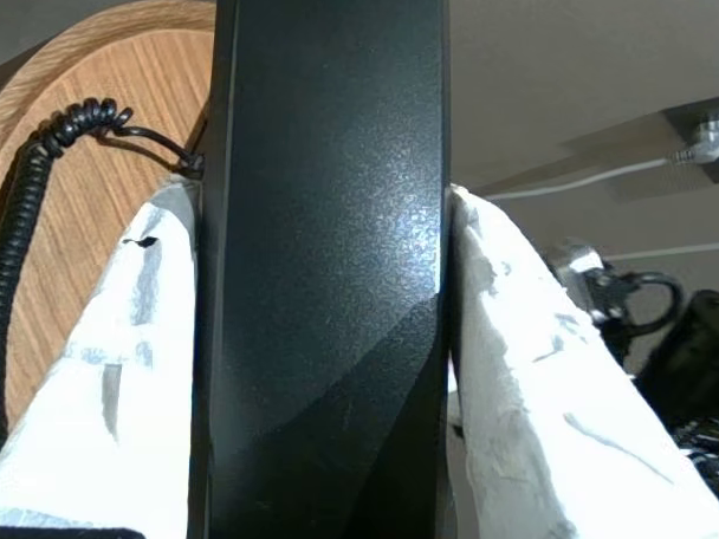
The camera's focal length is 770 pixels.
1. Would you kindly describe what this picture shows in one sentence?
A long, dark, flat-faced object stands between two white-wrapped gripper fingers, with a round-edged wooden surface and a coiled black cord on the left and a pale cable and some dark items on the right.
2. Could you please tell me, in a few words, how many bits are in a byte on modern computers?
Eight bits
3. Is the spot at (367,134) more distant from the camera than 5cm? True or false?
true
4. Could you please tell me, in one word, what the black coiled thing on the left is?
Cord
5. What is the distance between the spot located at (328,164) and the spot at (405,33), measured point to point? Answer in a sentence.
Between the spot located at (328,164) and the spot at (405,33), the distance is 2.1cm.
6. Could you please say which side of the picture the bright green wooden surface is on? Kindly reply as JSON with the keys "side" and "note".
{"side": "left", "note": "The wooden surface is light brown, not bright green."}
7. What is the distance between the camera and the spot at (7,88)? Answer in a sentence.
The camera is separated from the spot at (7,88) by 34.0cm.
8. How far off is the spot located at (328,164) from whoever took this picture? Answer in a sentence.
Relative to the camera, the spot located at (328,164) sits at a depth of 9.9cm.
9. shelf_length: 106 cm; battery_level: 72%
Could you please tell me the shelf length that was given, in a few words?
106 cm
